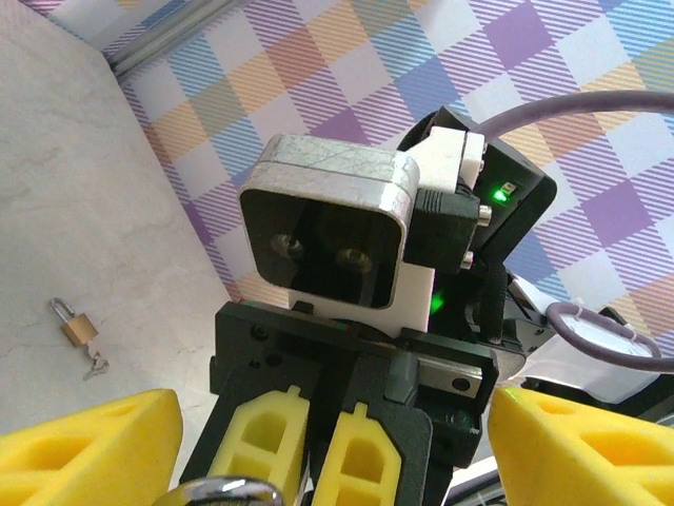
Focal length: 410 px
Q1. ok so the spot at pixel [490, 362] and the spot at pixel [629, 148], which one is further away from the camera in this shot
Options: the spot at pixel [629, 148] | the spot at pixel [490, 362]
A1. the spot at pixel [629, 148]

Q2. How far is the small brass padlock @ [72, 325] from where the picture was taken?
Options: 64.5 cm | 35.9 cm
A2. 35.9 cm

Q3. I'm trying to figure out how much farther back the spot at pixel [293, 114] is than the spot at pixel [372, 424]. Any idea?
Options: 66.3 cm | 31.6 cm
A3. 66.3 cm

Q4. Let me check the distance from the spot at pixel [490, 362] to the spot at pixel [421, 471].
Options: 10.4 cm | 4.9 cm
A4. 4.9 cm

